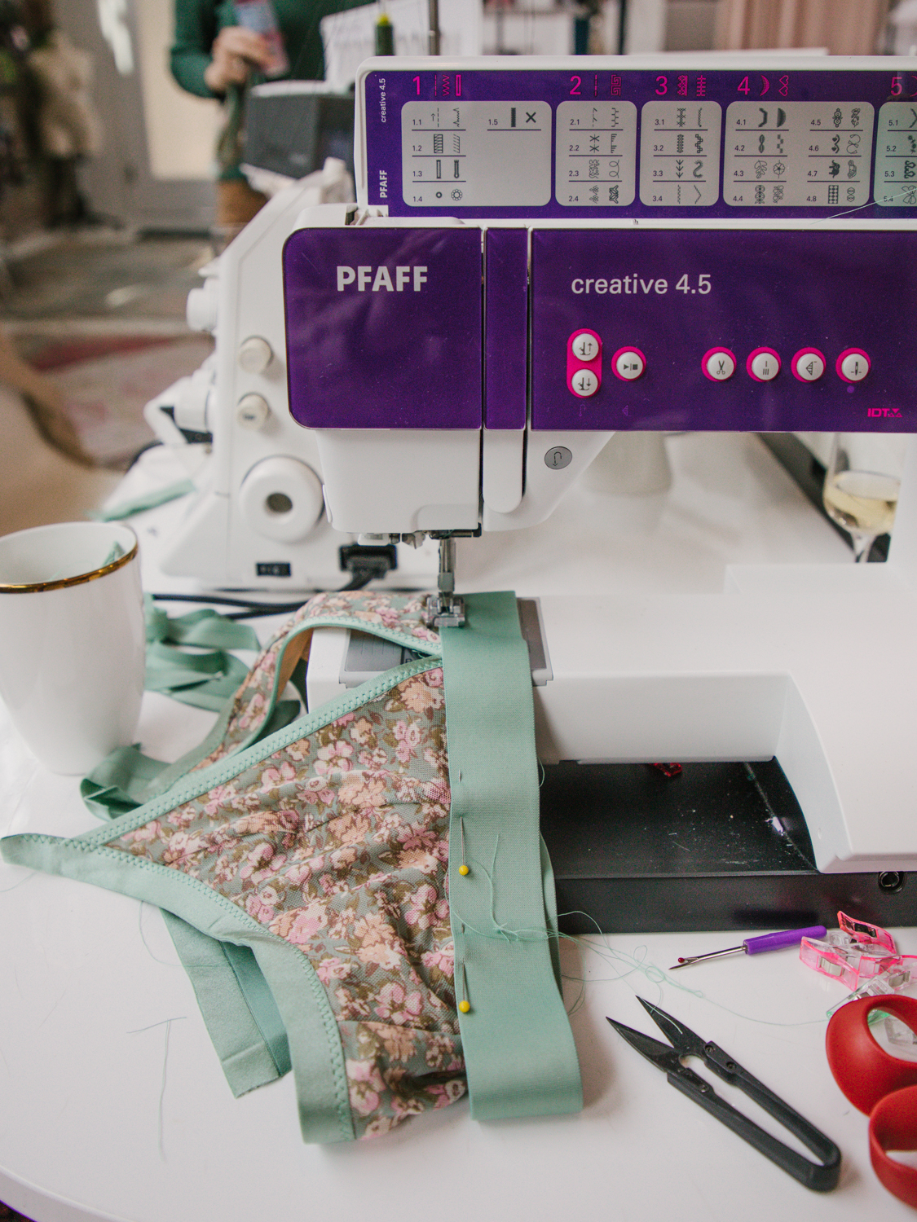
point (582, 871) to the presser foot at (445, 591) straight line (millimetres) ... 135
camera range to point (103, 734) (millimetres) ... 612
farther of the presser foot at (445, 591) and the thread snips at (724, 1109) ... presser foot
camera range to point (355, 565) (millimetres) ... 782
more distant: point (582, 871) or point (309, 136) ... point (309, 136)
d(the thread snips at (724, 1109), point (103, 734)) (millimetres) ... 324
